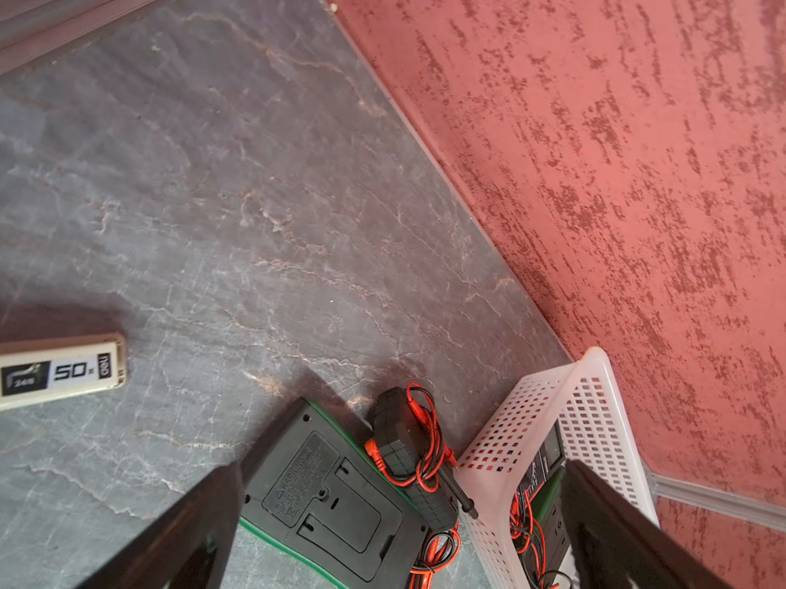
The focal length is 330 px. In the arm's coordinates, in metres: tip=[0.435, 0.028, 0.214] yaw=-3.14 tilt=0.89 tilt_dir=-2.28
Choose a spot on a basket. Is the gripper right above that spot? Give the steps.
Basket: pixel (502, 459)
Where the gripper would land: (233, 400)
Error right in the image ≈ 0.233 m
Error up in the image ≈ -0.065 m
Image right, in the arm's axes = (cos(yaw), sin(yaw)) = (cos(-3.14), sin(-3.14)) = (-1.000, -0.002)
Image up, in the arm's axes = (-sin(yaw), cos(yaw)) = (0.002, -1.000)
Move = error right · image right + error up · image up = 0.233 · (-1.000, -0.002) + (-0.065) · (0.002, -1.000) = (-0.233, 0.065) m
Target = tip + move = (0.435, 0.028) + (-0.233, 0.065) = (0.202, 0.093) m
Distance to move = √((-0.233)² + 0.065²) = 0.242 m
Lined up (within 0.02 m)? 0.242 ≥ 0.02, so no
